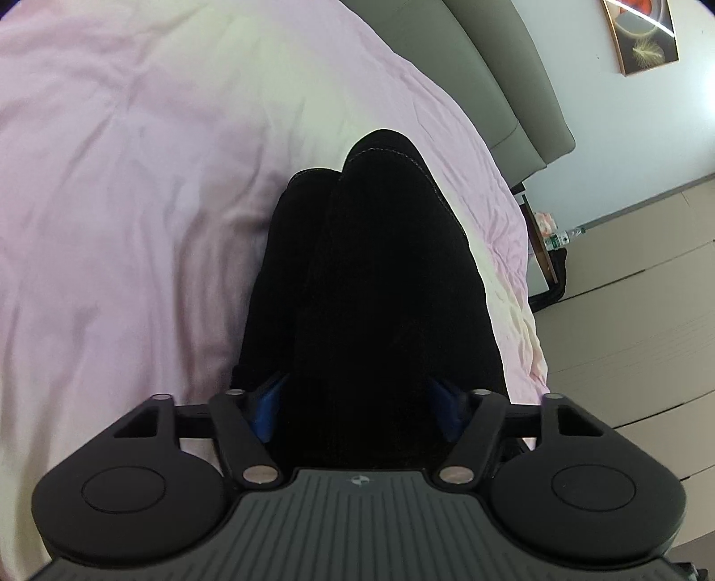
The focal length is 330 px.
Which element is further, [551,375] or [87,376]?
[551,375]

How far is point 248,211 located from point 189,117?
88 millimetres

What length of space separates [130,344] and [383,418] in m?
0.121

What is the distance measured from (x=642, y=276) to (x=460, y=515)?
2.268 metres

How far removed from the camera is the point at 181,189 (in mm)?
176

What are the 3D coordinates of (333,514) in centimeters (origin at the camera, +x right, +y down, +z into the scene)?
(-0.5, 3.8, 5.0)

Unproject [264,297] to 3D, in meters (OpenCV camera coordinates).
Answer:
(-0.055, 0.000, 0.186)

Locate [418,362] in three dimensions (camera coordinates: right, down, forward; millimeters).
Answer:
(24, 26, 135)

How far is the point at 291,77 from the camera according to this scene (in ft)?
1.049

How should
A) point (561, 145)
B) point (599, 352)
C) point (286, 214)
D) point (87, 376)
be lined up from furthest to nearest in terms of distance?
1. point (599, 352)
2. point (561, 145)
3. point (286, 214)
4. point (87, 376)

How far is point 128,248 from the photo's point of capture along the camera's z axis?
141 millimetres

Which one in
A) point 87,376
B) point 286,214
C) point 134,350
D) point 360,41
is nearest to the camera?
point 87,376

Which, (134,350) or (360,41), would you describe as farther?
(360,41)

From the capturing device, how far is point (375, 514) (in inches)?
1.97

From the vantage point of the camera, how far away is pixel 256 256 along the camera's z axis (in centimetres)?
21.2

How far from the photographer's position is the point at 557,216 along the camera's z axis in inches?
71.72

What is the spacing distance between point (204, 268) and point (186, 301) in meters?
0.024

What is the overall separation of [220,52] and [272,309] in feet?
0.847

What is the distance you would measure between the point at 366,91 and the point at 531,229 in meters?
1.297

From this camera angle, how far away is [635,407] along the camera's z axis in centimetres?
126.3

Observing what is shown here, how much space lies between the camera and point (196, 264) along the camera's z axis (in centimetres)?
17.4

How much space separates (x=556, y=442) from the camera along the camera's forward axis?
0.211ft

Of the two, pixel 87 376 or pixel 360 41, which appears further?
pixel 360 41
